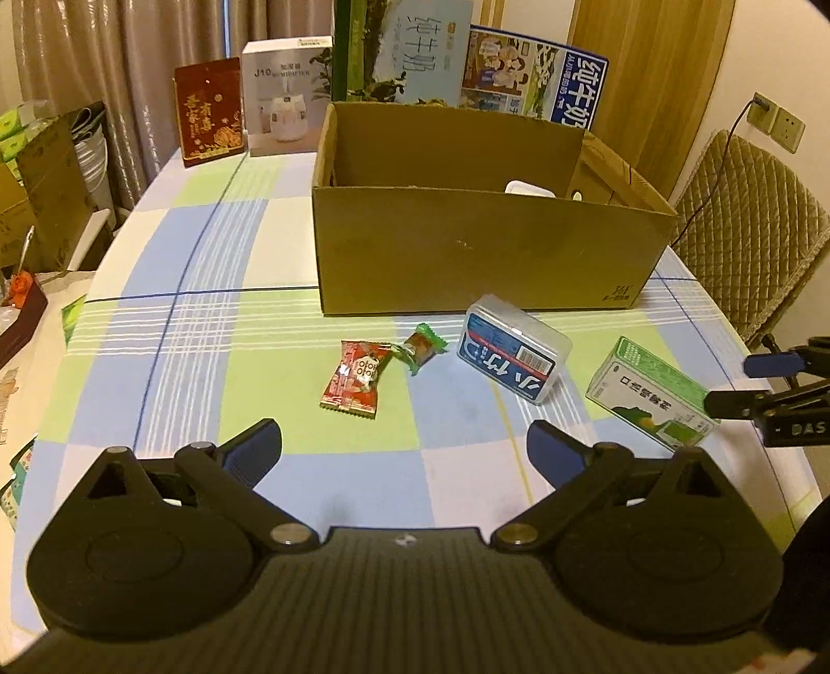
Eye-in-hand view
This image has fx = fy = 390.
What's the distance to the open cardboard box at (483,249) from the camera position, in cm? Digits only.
30.4

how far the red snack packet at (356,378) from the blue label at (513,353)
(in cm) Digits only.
12.1

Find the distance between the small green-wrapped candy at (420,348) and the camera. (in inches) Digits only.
12.5

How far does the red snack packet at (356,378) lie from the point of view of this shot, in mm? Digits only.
291

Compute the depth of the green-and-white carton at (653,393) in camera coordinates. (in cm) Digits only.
26.1

